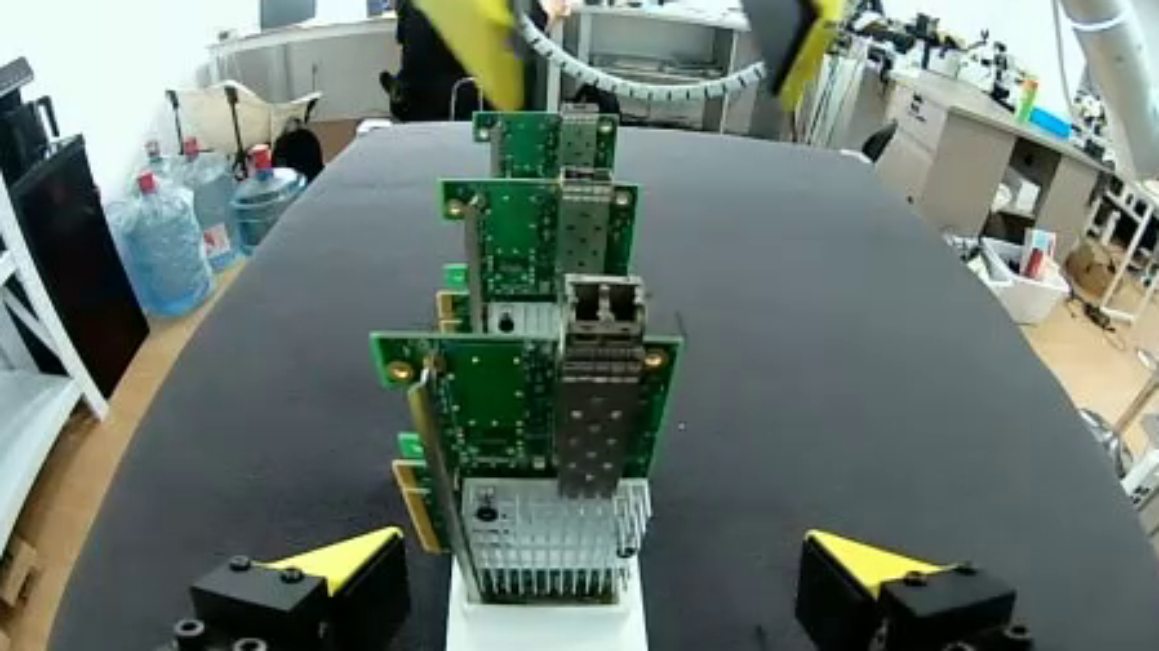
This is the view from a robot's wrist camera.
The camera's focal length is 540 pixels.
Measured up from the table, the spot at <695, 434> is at 0.0 inches.
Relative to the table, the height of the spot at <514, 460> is 4.4 inches.
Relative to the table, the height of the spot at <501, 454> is 4.5 inches.
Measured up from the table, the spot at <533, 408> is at 5.1 inches.
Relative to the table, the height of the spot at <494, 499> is 4.0 inches.
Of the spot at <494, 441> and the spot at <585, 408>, the spot at <494, 441> is lower.
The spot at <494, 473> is 4.2 inches above the table.
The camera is 8.7 inches above the table.
